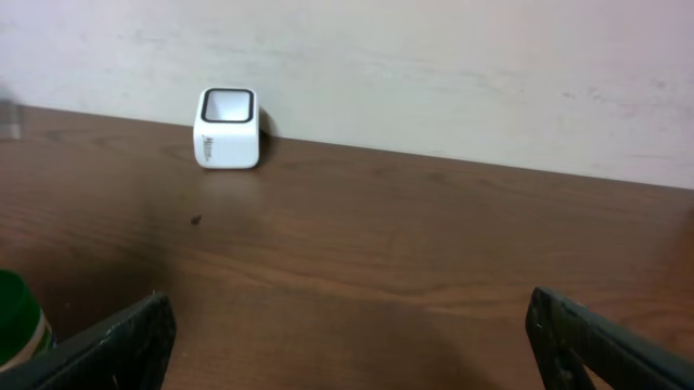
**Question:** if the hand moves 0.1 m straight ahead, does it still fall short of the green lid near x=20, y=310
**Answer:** no

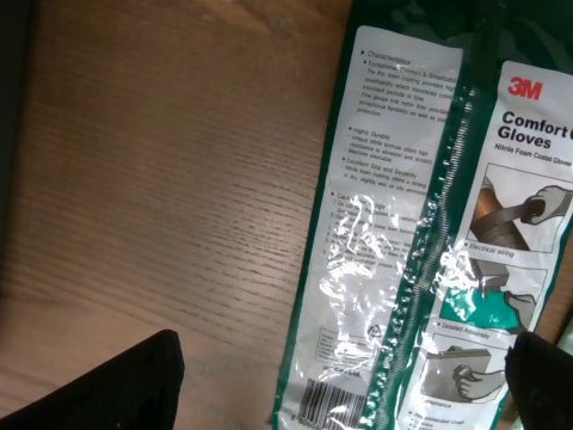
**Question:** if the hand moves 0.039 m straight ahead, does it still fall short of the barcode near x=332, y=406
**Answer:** yes

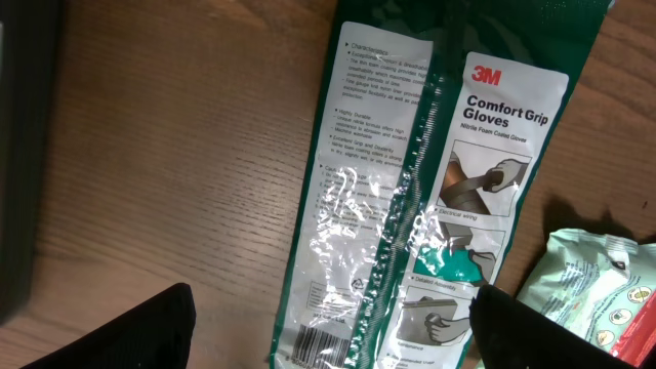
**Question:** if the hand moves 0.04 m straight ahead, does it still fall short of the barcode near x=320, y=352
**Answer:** yes

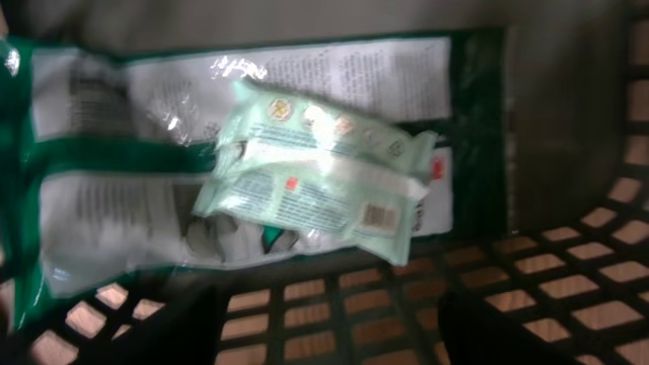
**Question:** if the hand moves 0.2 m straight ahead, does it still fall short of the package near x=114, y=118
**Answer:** no

